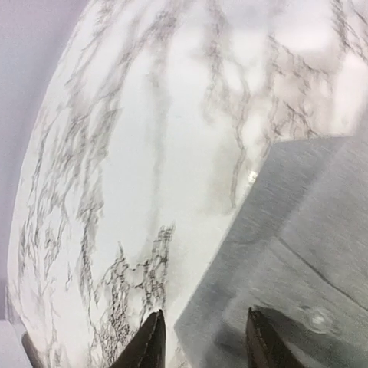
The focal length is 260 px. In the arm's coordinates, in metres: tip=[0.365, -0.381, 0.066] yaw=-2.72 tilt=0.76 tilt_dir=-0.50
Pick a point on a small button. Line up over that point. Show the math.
Small button: at (317, 317)
Where the gripper would land: (254, 291)
Gap right in the image: about 0.041 m
Gap up in the image: about 0.001 m
Image right, in the arm's axes = (cos(yaw), sin(yaw)) = (cos(-2.72), sin(-2.72)) = (-0.912, -0.409)
Image up, in the arm's axes = (-sin(yaw), cos(yaw)) = (0.409, -0.912)
Move = gap right * image right + gap up * image up = 0.041 * (-0.912, -0.409) + 0.001 * (0.409, -0.912) = (-0.037, -0.018) m
Target = tip + move = (0.365, -0.381) + (-0.037, -0.018) = (0.328, -0.399) m
Distance to move = sqrt((-0.037)^2 + (-0.018)^2) = 0.041 m
Lined up already (within 0.02 m)? 0.041 >= 0.02, so no
